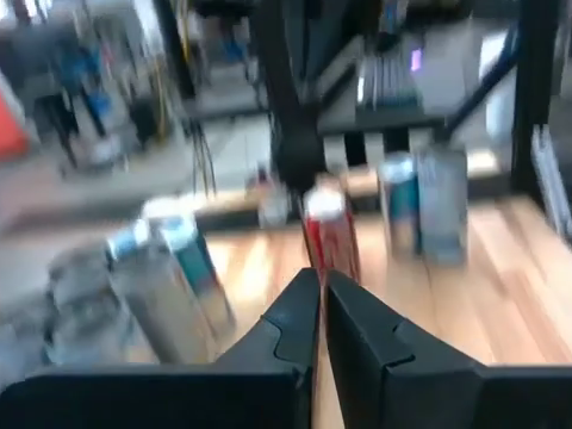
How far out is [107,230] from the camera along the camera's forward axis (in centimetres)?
285.3

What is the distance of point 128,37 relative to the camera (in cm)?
415.5

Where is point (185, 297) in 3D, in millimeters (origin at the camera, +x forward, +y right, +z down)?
(339, -89, 73)

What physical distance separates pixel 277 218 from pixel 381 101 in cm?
42.9

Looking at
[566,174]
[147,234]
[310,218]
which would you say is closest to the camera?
[147,234]

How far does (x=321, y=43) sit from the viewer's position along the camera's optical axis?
0.22 metres

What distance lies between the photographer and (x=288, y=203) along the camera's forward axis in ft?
2.36

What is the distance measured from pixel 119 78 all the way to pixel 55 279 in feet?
14.82

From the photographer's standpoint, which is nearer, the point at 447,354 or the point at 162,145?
the point at 447,354

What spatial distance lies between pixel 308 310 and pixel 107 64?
4.74 metres

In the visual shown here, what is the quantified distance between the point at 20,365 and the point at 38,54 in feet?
14.09

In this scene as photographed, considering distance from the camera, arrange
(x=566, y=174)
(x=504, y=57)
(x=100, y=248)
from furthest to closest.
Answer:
(x=566, y=174) > (x=504, y=57) > (x=100, y=248)

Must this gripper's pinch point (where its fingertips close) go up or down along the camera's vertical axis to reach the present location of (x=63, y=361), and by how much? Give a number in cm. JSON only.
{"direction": "down", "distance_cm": 7.5}

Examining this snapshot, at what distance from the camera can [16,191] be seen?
414.0 cm

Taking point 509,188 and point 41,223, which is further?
point 41,223

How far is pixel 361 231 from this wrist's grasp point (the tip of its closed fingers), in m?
0.54

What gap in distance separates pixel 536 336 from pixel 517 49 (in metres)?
0.36

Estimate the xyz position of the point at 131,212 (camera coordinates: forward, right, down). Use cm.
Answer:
(303.0, -121.4, -1.4)

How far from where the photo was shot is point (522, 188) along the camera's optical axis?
1.969ft

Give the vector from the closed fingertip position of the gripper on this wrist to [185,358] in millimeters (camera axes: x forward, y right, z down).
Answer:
(238, -101, 110)

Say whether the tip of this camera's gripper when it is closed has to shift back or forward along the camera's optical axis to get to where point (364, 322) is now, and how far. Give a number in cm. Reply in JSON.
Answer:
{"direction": "back", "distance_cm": 3.7}

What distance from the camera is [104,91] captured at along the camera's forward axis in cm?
422.0

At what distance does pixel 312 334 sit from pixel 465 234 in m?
0.49

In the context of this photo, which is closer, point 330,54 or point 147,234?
point 330,54

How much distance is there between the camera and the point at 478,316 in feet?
1.43

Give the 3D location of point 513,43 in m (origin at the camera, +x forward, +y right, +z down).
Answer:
(0.507, 0.300, -0.226)

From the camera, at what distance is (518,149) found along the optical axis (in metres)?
0.58
